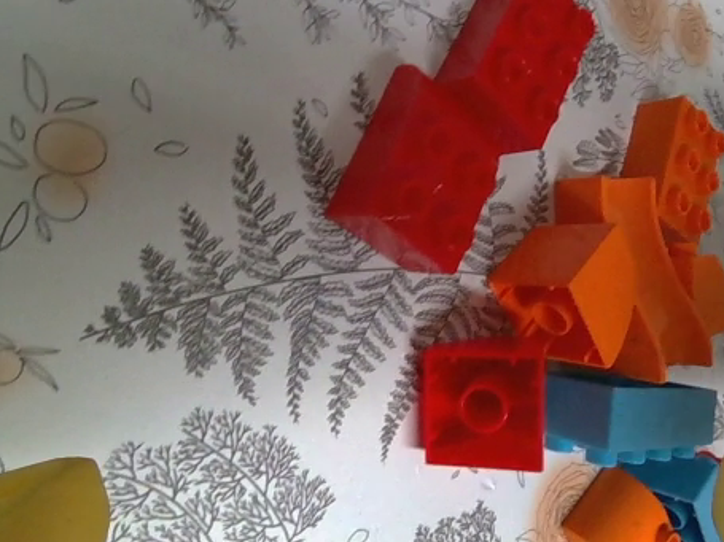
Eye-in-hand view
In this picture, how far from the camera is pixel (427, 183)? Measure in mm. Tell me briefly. I'd estimate 150 millimetres.
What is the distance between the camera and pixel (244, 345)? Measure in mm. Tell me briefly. Approximately 146 millimetres.
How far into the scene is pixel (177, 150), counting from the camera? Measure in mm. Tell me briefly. 136 millimetres.
